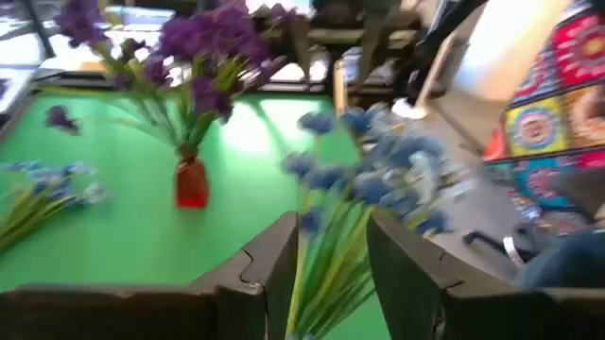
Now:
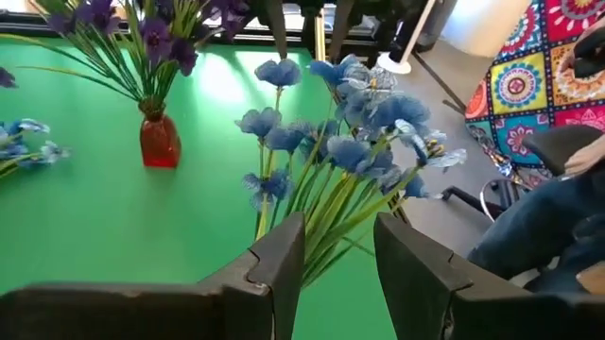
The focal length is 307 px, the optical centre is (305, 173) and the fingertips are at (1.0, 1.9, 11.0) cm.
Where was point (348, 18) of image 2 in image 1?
[369, 68]
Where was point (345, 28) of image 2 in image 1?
[364, 78]
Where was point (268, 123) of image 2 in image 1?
[307, 164]
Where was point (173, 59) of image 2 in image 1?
[213, 109]
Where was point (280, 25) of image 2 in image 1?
[305, 76]
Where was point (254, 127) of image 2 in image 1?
[296, 168]
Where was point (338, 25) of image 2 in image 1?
[361, 75]
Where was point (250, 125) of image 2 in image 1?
[293, 165]
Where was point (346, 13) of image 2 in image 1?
[367, 64]
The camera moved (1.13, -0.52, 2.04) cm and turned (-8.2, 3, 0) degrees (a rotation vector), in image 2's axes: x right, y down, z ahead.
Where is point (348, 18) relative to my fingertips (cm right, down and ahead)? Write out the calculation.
Same point in image 1: (369, 68)
Lens distortion: small
Without the rotation = (369, 68) rotated by (8.2, -3, 0) degrees = (356, 17)
Shift in x = 356 − 348 = 8 px, too small to triangulate
Estimated depth ≈ 30.4 cm
Right of the camera ≈ 4.3 cm
Down from the camera ≈ -15.5 cm
From the fingertips = (right, down, depth) − fingertips = (4.3, -15.5, 30.4) − (1.0, 1.9, 11.0) = (3.3, -17.4, 19.4) cm
Between the fingers? no
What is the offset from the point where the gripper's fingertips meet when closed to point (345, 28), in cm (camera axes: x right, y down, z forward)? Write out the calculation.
Same point in image 1: (364, 78)
Lens distortion: small
Without the rotation = (364, 78) rotated by (8.2, -3, 0) degrees = (350, 28)
Shift in x = 350 − 345 = 5 px, too small to triangulate
Estimated depth ≈ 31.1 cm
Right of the camera = (x − centre x) × depth ÷ focal length = (345 − 305) × 31.1 ÷ 307 = 4.1 cm
Down from the camera = (y − centre y) × depth ÷ focal length = (28 − 173) × 31.1 ÷ 307 = -14.7 cm
From the fingertips = (right, down, depth) − fingertips = (4.1, -14.7, 31.1) − (1.0, 1.9, 11.0) = (3.1, -16.6, 20.1) cm
Between the fingers? no
